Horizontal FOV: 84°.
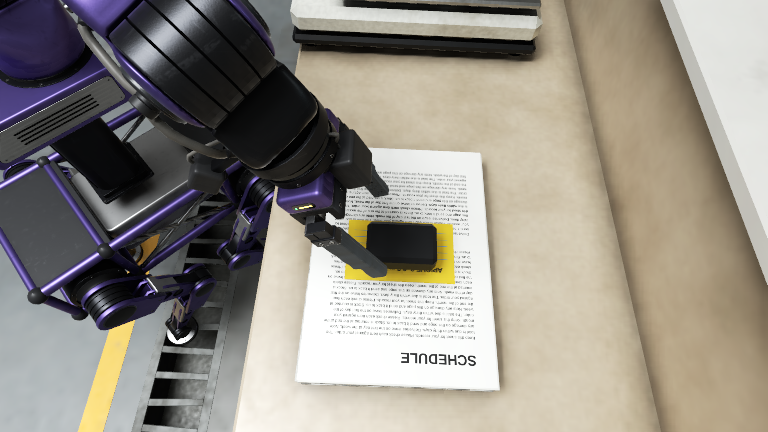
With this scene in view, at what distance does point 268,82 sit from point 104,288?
35.43 inches

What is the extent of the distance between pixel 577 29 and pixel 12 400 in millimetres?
1755

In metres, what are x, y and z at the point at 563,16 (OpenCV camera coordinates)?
(0.310, -0.344, 0.743)

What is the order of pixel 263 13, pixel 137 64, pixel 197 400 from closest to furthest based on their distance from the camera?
pixel 137 64
pixel 197 400
pixel 263 13

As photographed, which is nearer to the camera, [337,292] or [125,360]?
[337,292]

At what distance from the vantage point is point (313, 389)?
0.464m

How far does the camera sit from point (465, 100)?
652mm

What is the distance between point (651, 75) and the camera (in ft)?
1.637

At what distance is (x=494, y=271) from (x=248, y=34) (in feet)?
1.331

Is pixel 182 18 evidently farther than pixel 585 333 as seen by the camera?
No

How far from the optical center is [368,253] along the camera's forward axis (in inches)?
15.38

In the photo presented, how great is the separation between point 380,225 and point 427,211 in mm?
76

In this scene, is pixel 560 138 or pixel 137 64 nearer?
pixel 137 64

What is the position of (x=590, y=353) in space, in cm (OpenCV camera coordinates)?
(23.5, 15.6, 48.9)

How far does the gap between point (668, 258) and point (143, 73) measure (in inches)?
19.64

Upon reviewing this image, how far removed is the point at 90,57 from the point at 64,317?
1.045 metres

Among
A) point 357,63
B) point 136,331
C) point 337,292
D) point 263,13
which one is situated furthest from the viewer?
point 263,13

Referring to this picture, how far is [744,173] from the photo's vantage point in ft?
1.122

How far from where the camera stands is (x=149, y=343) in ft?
4.478

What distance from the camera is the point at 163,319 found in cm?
139.9

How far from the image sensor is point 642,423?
45.8 cm

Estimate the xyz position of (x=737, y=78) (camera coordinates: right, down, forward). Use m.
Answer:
(0.317, -0.123, 0.386)

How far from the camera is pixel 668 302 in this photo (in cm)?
45.2
